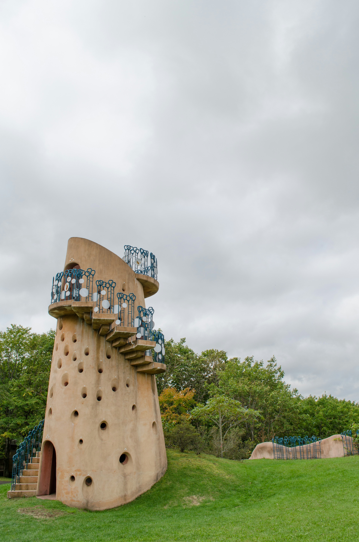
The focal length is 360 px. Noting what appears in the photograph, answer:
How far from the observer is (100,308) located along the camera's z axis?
17.0m

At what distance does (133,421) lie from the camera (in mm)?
16453

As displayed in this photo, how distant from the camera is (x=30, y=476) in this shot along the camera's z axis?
55.8 ft

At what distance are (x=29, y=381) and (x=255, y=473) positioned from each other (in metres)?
21.1

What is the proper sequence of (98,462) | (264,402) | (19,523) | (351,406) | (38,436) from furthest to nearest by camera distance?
(351,406)
(264,402)
(38,436)
(98,462)
(19,523)

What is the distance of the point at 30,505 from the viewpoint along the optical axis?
1375cm

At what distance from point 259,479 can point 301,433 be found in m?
25.4

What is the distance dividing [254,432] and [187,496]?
81.0 ft

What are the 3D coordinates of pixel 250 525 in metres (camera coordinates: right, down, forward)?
(2.20, 7.94, 11.31)

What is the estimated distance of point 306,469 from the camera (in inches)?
726

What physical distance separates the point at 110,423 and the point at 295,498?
8.02m

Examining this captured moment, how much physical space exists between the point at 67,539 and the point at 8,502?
5438mm

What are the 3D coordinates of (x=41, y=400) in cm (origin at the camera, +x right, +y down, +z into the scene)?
(-1134, 1063, 2984)

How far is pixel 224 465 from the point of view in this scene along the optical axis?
19.7 meters

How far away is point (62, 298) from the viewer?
16953mm

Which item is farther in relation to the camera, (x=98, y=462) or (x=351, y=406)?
(x=351, y=406)

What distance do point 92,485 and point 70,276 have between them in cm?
904

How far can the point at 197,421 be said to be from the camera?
39.4m

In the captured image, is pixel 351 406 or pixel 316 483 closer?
pixel 316 483

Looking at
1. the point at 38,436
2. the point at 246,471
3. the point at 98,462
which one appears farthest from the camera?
the point at 38,436

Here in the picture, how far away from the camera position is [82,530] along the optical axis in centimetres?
1160

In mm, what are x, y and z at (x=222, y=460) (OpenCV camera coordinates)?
(2491, 10991, 21000)

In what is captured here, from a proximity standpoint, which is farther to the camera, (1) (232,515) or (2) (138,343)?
(2) (138,343)
